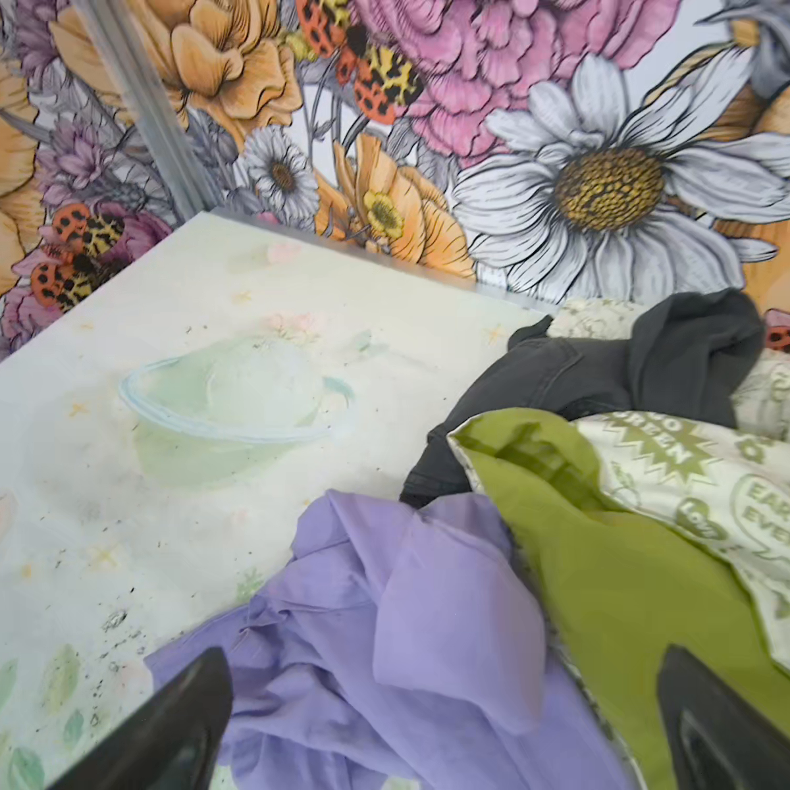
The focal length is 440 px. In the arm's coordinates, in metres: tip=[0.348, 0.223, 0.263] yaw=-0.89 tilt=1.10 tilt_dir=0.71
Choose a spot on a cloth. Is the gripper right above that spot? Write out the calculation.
Cloth: pixel (685, 357)
Going straight down, the gripper lands at: (460, 730)
Gap right in the image: about 0.172 m
Gap up in the image: about 0.207 m
Image right, in the arm's axes = (cos(yaw), sin(yaw)) = (cos(-0.89), sin(-0.89)) = (0.629, -0.777)
Image up, in the arm's axes = (-sin(yaw), cos(yaw)) = (0.777, 0.629)
Move = gap right * image right + gap up * image up = 0.172 * (0.629, -0.777) + 0.207 * (0.777, 0.629) = (0.269, -0.003) m
New position = tip + move = (0.348, 0.223) + (0.269, -0.003) = (0.617, 0.220) m
Length of the move = sqrt(0.269^2 + (-0.003)^2) = 0.269 m
Lined up (within 0.02 m)? 0.269 >= 0.02, so no
